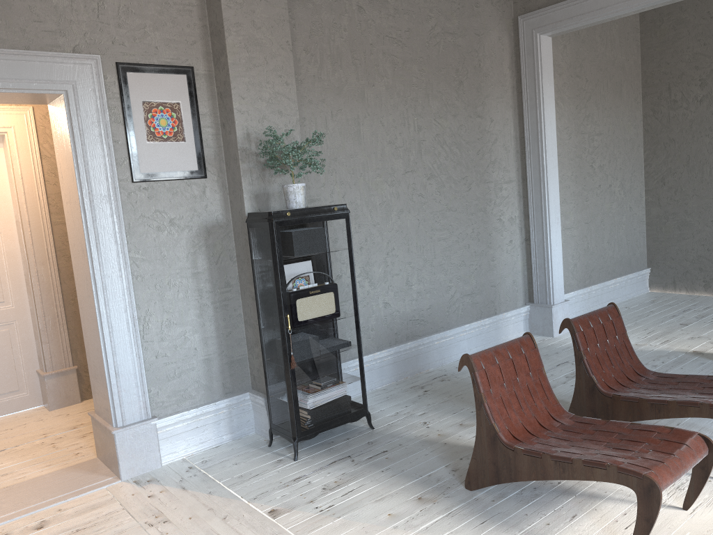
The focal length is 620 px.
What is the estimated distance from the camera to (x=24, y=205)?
4796 millimetres

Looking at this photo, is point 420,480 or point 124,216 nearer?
point 420,480

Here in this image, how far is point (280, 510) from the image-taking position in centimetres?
307

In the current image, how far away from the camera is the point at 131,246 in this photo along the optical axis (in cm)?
358

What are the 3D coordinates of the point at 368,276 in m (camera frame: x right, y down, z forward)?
(-0.11, 0.07, 4.73)

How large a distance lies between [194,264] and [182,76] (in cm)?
114

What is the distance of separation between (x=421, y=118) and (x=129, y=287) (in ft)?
8.69

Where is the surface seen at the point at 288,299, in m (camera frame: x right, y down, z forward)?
(-0.54, 0.19, 3.56)

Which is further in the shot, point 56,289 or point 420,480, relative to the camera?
point 56,289

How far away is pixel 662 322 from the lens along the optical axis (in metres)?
6.04

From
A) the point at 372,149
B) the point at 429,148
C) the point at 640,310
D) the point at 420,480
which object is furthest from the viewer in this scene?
the point at 640,310

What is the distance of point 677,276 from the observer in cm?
726

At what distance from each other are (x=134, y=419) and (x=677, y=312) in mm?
5296

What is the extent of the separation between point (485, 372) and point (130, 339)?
2051mm

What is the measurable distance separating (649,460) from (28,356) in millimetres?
4695

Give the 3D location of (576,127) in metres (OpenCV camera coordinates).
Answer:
(2.02, -1.46, 6.43)

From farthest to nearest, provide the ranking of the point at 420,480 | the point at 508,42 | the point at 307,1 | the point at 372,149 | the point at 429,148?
the point at 508,42 → the point at 429,148 → the point at 372,149 → the point at 307,1 → the point at 420,480

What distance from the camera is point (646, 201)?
292 inches

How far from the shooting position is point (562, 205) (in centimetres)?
633

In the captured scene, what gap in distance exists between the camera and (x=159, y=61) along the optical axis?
11.9 feet

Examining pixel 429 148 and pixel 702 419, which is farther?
pixel 429 148

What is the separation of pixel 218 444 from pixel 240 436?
15 centimetres

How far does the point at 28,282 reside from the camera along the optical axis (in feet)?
16.0
